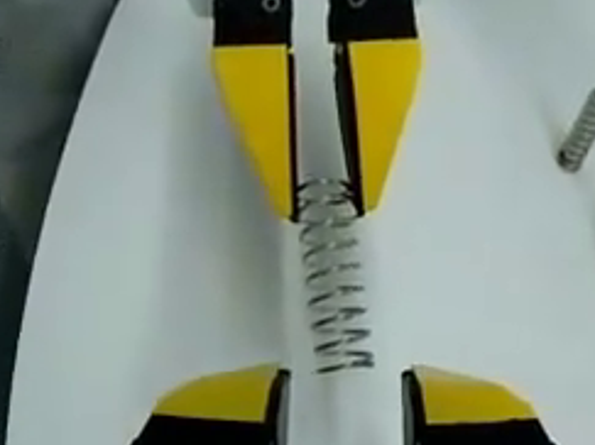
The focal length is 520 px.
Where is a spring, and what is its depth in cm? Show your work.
Pixel: (326, 211)
Edges: (322, 180), (344, 370)
Size in pixels = √((344 − 322)² + (370 − 180)²) = 191 px
True size ≈ 5.2 cm
Depth = focal length × true size ÷ size in pixels = 520 × 5.2 ÷ 191 = 14.2 cm
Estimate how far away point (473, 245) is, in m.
0.244
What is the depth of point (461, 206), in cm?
25.9
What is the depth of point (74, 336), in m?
0.197
